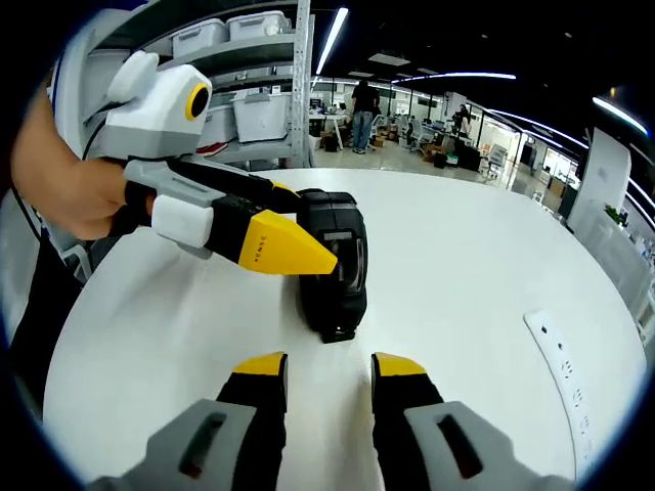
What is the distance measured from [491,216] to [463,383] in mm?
366

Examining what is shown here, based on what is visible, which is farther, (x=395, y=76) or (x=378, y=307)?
(x=395, y=76)

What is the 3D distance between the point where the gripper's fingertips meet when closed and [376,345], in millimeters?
38

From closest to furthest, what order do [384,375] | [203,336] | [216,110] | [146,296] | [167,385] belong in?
[384,375] < [167,385] < [203,336] < [146,296] < [216,110]

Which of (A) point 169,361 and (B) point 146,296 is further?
(B) point 146,296

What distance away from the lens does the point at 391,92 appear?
4.611 meters

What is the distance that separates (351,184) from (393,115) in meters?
6.170

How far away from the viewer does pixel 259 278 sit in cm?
19.7

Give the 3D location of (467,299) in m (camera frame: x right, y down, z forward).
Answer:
(0.136, 0.046, 0.181)

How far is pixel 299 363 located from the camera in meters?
0.134

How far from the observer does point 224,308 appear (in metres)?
0.167

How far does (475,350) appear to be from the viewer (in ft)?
0.448

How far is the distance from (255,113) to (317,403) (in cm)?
118.4

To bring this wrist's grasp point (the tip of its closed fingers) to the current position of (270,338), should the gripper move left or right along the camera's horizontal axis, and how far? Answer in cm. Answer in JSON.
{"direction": "left", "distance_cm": 4.9}

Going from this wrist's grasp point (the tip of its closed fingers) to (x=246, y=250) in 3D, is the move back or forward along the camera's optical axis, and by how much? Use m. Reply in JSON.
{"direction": "back", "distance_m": 0.036}

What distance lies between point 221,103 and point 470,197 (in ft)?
4.407

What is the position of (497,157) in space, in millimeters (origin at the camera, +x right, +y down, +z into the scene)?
(3840, -2201, 3474)

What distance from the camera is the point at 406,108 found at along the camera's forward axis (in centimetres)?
483.0

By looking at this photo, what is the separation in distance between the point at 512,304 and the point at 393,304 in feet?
0.483

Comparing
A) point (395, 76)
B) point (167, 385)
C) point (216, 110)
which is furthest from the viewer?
point (395, 76)

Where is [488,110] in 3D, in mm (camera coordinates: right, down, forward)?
(4311, -3872, 3702)

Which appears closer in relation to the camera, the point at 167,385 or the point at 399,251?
the point at 167,385

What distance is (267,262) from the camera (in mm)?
94

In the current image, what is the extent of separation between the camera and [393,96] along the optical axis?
15.546 feet

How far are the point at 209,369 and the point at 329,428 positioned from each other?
92 mm

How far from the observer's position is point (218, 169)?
14.6 cm

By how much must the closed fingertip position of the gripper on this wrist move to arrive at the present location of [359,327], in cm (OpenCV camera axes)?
(1.9, -0.3, 3.4)
